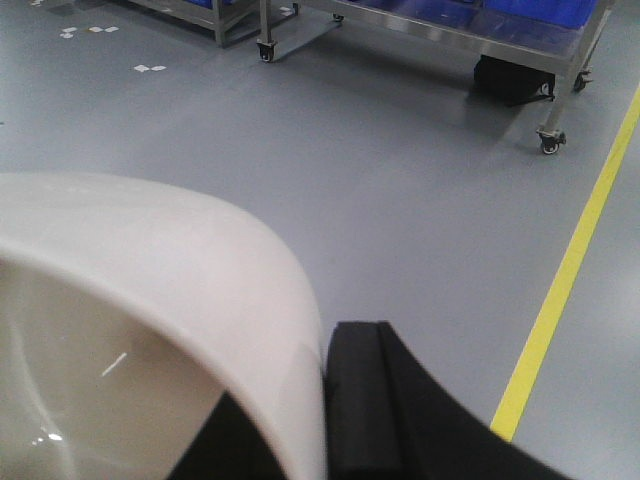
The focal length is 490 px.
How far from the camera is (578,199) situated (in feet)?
5.736

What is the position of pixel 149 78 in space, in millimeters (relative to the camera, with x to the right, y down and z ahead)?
(-759, -657, 2241)

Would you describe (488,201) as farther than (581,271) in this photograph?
Yes

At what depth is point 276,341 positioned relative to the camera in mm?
104

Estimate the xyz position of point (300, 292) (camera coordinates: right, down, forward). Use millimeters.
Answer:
(-5, 20, 141)

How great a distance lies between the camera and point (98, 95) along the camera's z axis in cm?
211.0

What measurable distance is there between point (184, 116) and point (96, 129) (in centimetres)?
33.6

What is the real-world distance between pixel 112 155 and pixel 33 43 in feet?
3.673

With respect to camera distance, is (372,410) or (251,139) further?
(251,139)

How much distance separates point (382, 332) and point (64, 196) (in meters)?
0.080

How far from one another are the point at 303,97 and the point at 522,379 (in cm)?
146.7

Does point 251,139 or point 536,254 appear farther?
point 251,139

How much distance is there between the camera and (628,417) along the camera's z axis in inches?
45.40

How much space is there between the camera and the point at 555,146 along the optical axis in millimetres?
1900

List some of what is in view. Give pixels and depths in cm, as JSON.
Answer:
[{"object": "white bin", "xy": [150, 271], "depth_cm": 10.1}]

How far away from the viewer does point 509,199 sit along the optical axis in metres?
1.731

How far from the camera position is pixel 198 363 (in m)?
0.168

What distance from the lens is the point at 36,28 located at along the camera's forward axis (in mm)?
2575
